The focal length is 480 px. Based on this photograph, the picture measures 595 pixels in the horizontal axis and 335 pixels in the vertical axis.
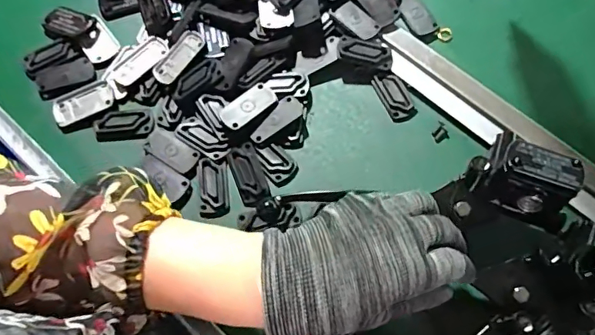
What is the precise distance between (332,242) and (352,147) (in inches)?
5.75

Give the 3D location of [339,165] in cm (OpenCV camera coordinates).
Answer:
(3.5, -0.1, 39.5)

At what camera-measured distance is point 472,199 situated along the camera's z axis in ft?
1.095

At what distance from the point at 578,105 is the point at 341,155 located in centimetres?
20.6

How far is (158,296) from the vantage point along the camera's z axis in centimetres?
28.3

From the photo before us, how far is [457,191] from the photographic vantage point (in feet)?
1.107

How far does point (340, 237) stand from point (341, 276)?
0.073 ft

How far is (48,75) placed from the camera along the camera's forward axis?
0.451 metres

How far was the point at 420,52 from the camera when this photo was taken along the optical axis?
0.412 meters

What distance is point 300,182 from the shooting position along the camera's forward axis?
39.0 centimetres

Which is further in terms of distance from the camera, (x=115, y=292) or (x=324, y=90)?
(x=324, y=90)

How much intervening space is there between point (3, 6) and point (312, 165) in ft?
1.325

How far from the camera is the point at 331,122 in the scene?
0.410m

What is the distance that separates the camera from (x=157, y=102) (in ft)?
1.406

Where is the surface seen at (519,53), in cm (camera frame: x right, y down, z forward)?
(19.8, -10.2, 40.8)

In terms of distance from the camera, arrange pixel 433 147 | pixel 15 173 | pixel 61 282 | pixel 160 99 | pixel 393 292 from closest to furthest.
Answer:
pixel 393 292 → pixel 61 282 → pixel 15 173 → pixel 433 147 → pixel 160 99

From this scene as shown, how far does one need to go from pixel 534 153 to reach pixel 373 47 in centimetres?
17.0

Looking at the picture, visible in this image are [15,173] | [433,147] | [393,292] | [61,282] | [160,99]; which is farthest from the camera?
[160,99]

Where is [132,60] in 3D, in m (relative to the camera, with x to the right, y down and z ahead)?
(-0.143, -0.094, 0.445)

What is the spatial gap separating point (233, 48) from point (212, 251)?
198mm

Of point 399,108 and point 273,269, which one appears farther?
point 399,108

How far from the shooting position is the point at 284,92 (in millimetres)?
409

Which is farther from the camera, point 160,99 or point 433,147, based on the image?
point 160,99
